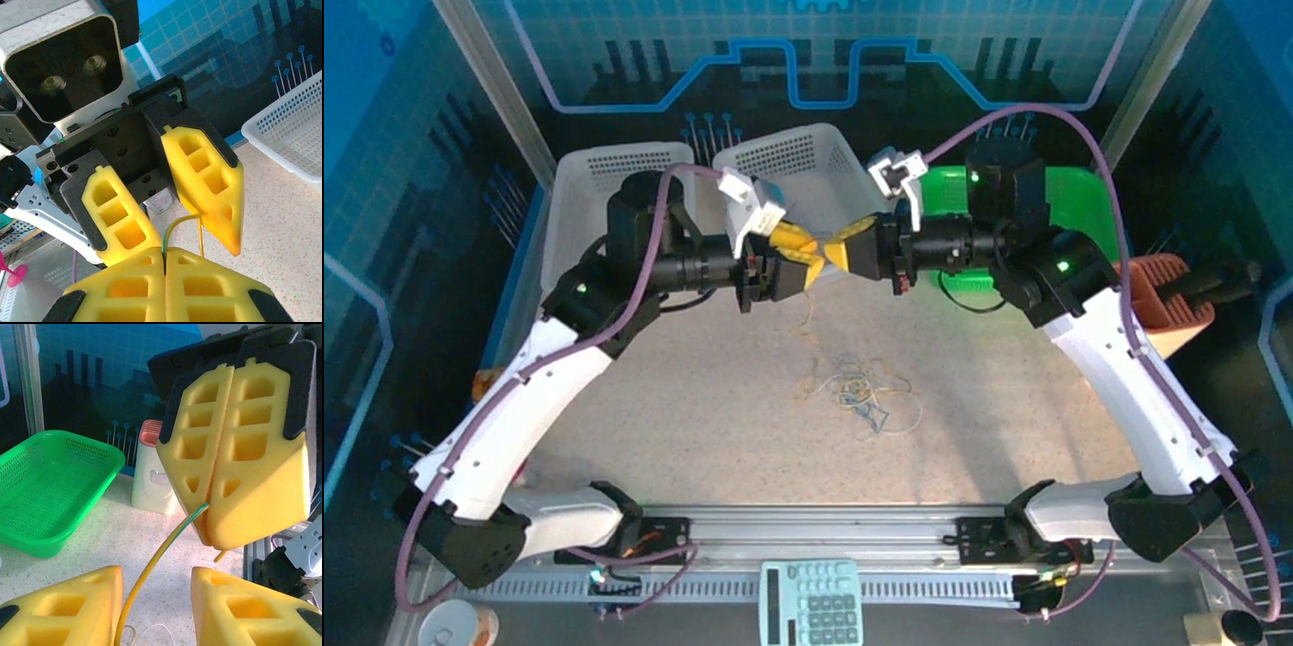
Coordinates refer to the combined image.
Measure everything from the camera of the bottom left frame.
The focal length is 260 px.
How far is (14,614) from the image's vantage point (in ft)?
0.195

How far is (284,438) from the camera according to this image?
2.98 inches

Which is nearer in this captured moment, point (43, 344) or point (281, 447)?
point (281, 447)

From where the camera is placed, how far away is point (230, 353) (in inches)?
4.51

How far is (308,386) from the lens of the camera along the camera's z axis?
79 mm

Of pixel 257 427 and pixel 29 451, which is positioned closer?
pixel 257 427

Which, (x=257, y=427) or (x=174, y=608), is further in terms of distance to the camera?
(x=174, y=608)

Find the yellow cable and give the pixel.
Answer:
(154, 559)

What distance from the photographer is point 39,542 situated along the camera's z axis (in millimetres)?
447

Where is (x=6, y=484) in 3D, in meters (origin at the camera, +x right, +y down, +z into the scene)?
(-0.377, -0.001, 0.621)

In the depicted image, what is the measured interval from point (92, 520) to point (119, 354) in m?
0.426

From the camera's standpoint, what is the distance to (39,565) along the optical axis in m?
0.515

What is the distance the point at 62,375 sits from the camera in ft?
2.416

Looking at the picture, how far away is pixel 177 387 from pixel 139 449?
0.484 m

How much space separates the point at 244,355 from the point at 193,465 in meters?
0.048

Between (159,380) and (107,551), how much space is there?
49.6 centimetres

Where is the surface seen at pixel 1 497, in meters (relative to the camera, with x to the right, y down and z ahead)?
(-0.383, 0.031, 0.611)

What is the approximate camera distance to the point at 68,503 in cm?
65.2
